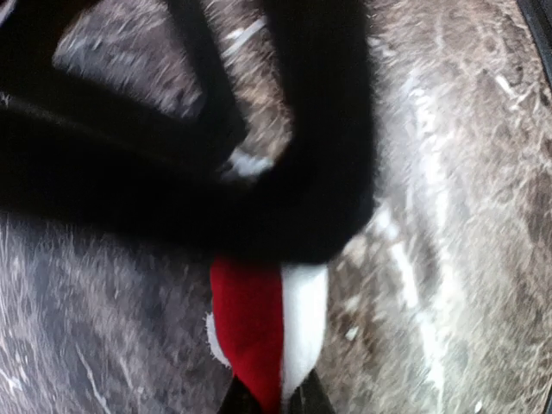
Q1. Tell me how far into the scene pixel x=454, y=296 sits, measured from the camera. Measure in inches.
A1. 3.5 in

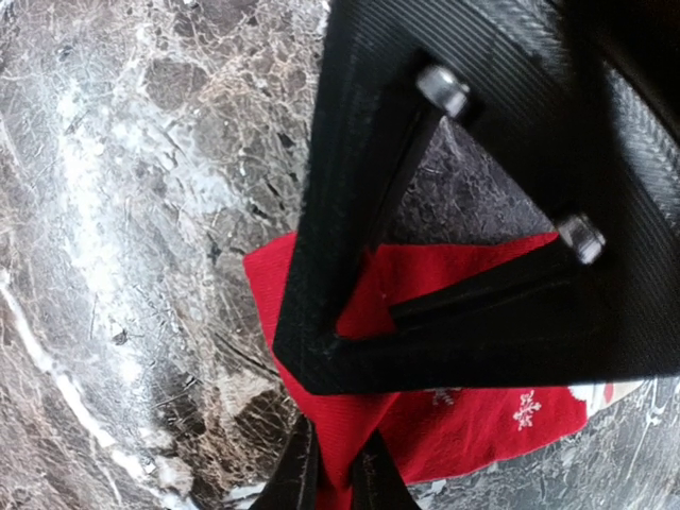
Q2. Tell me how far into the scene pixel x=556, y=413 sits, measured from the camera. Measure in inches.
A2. 4.1 in

